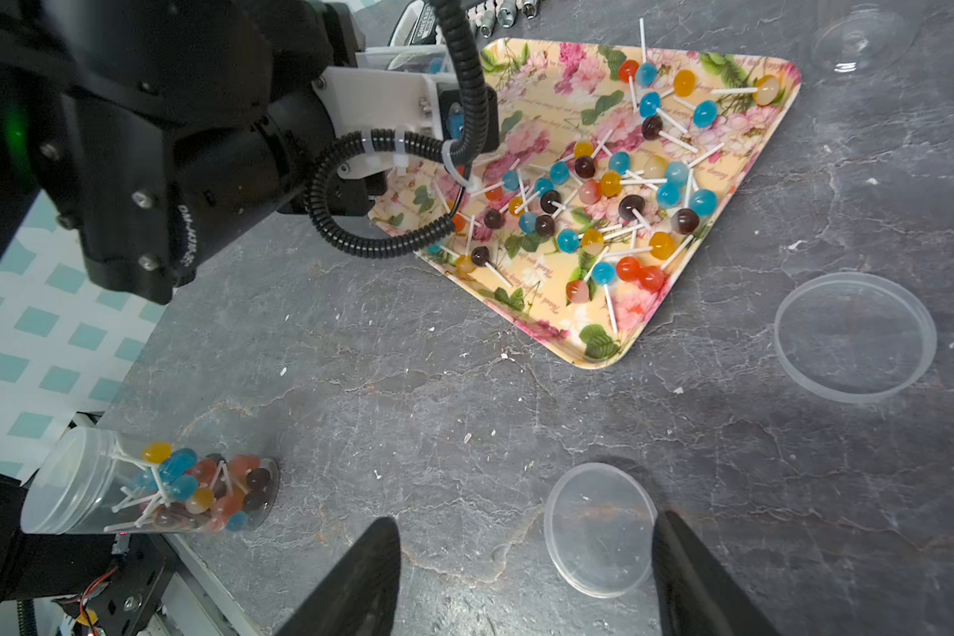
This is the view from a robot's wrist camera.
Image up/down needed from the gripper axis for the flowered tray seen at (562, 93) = up
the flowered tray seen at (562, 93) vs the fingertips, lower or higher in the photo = higher
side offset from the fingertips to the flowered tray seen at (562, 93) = right by 3 centimetres
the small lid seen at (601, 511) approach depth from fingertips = 8 centimetres
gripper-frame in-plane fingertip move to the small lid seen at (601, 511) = right by 4 centimetres, then down by 8 centimetres
